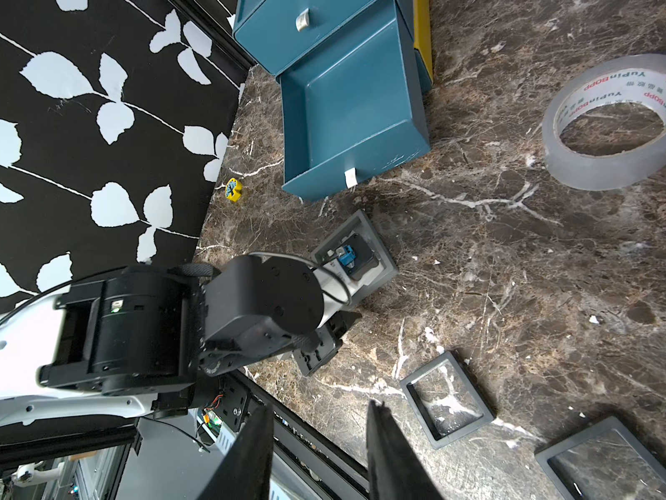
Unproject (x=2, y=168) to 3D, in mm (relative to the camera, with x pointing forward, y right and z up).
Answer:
(491, -624, 143)

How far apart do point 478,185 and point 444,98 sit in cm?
14.1

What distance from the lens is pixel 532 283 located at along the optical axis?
30.1 centimetres

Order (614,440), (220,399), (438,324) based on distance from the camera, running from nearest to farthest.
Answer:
1. (614,440)
2. (438,324)
3. (220,399)

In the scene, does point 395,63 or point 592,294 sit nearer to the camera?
point 592,294

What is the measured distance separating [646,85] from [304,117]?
37.9 centimetres

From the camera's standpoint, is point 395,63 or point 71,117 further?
point 71,117

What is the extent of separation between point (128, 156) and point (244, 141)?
0.275 meters

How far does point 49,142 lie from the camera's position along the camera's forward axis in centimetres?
53.6

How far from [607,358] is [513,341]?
0.068 metres

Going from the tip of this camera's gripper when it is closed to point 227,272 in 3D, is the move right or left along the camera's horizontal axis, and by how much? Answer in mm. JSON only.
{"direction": "left", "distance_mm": 62}

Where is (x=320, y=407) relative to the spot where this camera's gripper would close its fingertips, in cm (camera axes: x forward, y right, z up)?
(31.1, -1.5, -16.2)

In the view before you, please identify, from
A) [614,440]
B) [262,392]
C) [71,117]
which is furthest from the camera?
[71,117]

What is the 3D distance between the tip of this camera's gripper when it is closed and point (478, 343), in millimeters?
277

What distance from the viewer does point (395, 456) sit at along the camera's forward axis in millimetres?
69

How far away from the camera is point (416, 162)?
1.360 feet

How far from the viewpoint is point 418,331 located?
353 millimetres

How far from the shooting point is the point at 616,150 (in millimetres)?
291

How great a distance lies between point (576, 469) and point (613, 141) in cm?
28.6

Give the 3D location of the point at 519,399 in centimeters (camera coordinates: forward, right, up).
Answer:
(28.2, 18.1, -13.7)

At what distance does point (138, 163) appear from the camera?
65.9 cm

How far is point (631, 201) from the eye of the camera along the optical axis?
275mm

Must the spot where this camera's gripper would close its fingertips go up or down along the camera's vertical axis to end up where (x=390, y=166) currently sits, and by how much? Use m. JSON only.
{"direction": "up", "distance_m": 0.149}

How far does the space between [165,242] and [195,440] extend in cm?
45.2

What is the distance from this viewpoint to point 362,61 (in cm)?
40.8

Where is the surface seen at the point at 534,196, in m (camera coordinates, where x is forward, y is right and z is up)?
(0.321, 0.218, 0.054)
